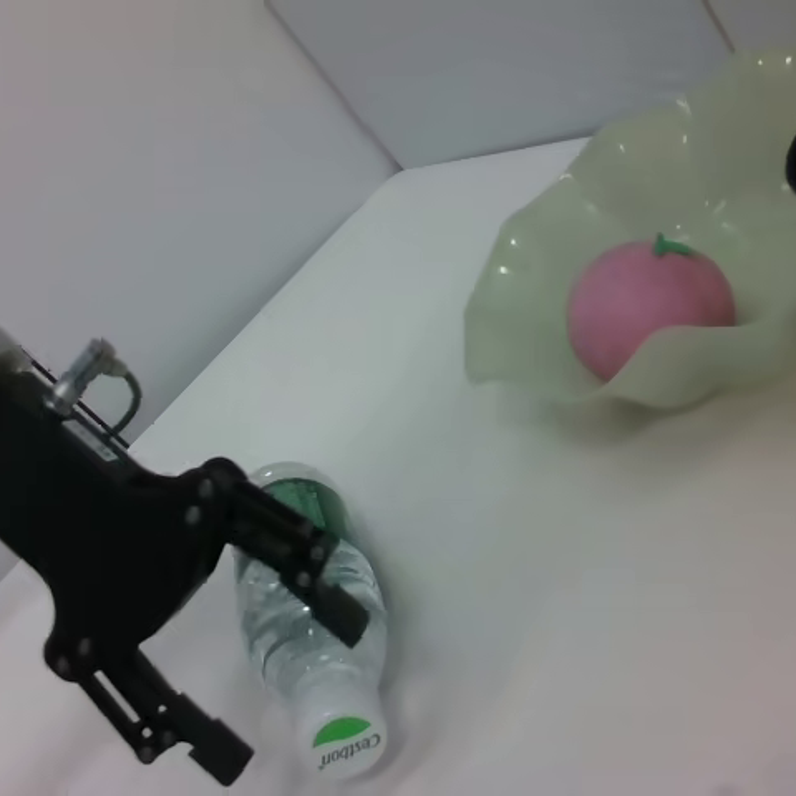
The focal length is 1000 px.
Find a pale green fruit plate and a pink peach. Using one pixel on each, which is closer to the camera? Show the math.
Pale green fruit plate: at (534, 274), depth ≈ 49.4 cm
Pink peach: at (652, 309), depth ≈ 39.0 cm
Comparison: 39.0 < 49.4
Closer: pink peach
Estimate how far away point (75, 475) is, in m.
0.316
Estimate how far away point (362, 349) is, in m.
0.672
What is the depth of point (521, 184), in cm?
70.1
